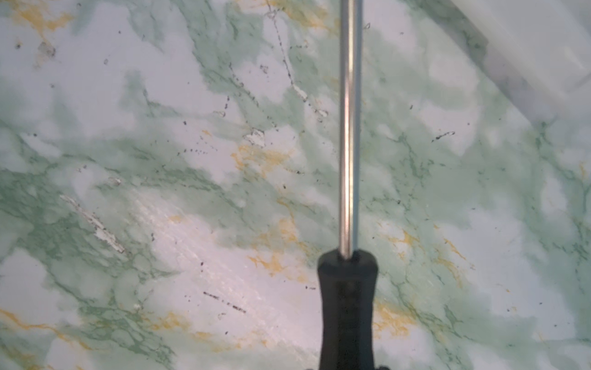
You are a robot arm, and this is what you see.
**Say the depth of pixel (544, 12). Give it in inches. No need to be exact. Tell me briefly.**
Pixel (544, 12) sits about 5 in away.

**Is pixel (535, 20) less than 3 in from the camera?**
nope

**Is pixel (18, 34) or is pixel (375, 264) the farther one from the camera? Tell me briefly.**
I think pixel (18, 34).

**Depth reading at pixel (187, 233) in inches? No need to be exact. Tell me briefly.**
Approximately 7 in.

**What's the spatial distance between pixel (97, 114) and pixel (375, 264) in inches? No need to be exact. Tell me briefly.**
About 7 in.

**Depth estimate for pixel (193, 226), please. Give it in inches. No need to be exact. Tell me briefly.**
Roughly 7 in from the viewpoint.

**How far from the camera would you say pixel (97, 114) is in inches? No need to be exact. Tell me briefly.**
Looks like 8 in.

